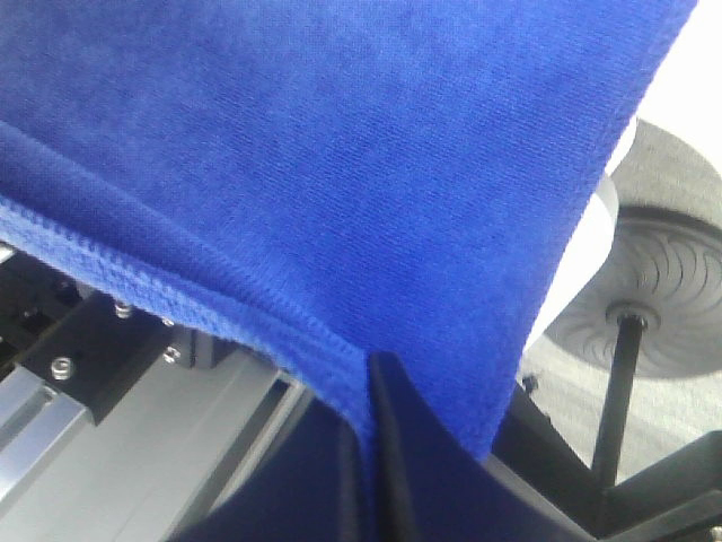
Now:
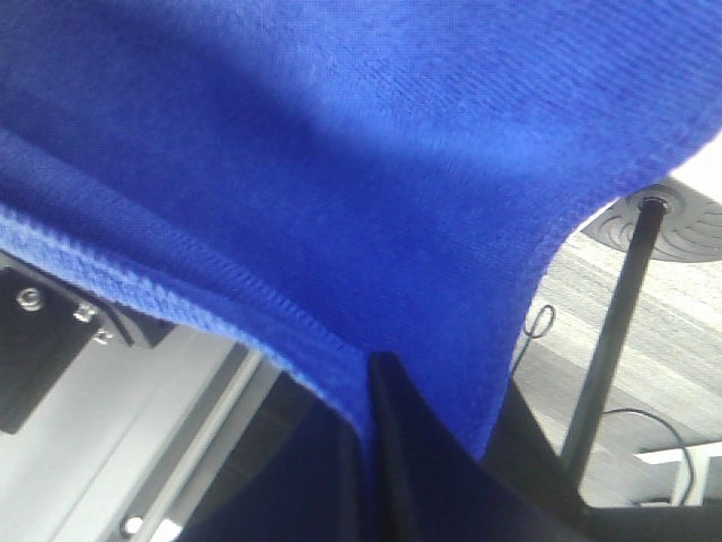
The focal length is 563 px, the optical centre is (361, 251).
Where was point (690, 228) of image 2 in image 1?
[669, 343]
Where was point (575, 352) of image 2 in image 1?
hidden
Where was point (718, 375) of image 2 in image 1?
hidden
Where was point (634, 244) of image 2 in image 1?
[617, 362]
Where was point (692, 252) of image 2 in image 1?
[673, 368]
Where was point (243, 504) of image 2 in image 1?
on the gripper
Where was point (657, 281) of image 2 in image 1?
[644, 403]
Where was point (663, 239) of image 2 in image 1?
[644, 356]
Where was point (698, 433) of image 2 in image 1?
out of view
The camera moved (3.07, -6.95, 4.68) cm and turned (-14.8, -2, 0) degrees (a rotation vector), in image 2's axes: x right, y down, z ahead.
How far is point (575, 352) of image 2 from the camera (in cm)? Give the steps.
Match in image 1: hidden, so can't triangulate
Estimated depth: about 184.4 cm
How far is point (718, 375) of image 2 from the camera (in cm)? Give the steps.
Match in image 1: hidden, so can't triangulate
Estimated depth: about 162.3 cm
